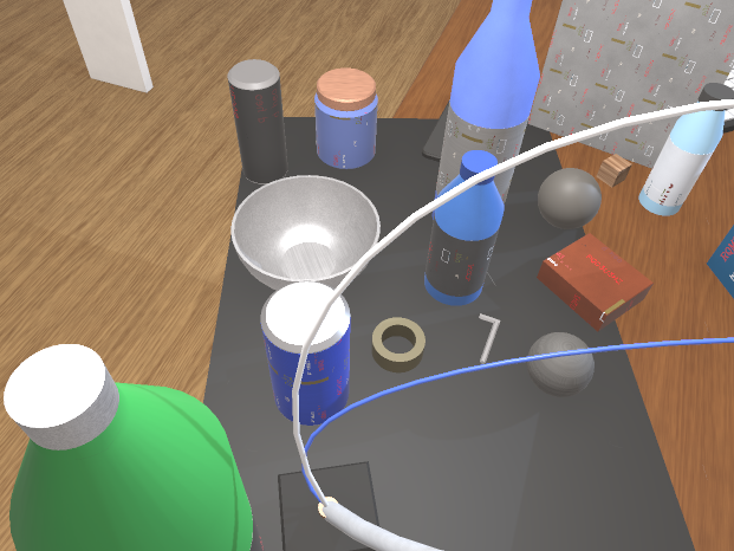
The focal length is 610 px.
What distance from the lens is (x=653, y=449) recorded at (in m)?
0.515

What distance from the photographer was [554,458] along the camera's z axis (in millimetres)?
508

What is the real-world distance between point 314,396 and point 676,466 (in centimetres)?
30.9

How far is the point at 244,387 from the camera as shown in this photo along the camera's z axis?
542 millimetres

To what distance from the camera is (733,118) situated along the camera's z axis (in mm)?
804

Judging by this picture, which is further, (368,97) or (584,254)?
(368,97)

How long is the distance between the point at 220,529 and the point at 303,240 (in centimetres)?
42.6

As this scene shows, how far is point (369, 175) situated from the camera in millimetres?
730

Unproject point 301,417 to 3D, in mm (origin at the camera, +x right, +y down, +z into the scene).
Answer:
(-54, 118, 505)

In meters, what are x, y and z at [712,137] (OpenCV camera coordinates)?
(0.353, -0.141, 0.619)

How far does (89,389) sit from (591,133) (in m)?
0.216

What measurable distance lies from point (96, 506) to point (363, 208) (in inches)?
17.80

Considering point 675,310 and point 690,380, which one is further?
point 675,310

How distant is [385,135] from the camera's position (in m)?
0.780

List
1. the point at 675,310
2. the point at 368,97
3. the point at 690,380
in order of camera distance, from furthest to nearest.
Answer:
1. the point at 368,97
2. the point at 675,310
3. the point at 690,380

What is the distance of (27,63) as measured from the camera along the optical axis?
2.290 metres

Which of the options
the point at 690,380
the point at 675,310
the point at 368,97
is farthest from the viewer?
the point at 368,97

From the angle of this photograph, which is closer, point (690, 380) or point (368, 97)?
point (690, 380)

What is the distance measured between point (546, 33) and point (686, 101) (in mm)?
346

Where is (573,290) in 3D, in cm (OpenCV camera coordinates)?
(20.3, 1.4, 59.4)

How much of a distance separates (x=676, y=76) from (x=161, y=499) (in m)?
0.679

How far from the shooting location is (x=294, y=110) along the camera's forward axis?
2153mm

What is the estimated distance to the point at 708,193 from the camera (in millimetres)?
729
